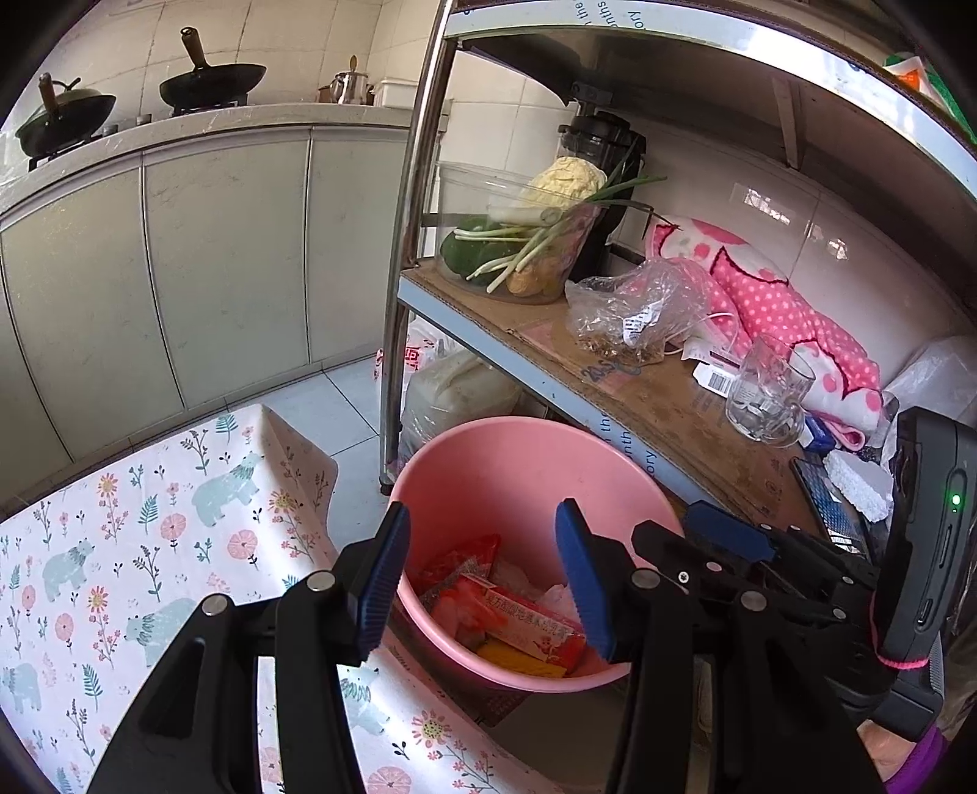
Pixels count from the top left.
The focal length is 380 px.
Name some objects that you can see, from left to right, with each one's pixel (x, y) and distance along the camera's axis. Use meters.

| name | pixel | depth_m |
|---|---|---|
| clear plastic bag | [458, 388] | 0.566 |
| clear plastic container | [499, 236] | 0.412 |
| pink plastic basin | [508, 477] | 0.357 |
| red food packet | [548, 636] | 0.285 |
| cauliflower | [570, 180] | 0.387 |
| black juicer | [602, 139] | 0.441 |
| clear plastic bag | [629, 318] | 0.338 |
| clear glass mug | [764, 400] | 0.293 |

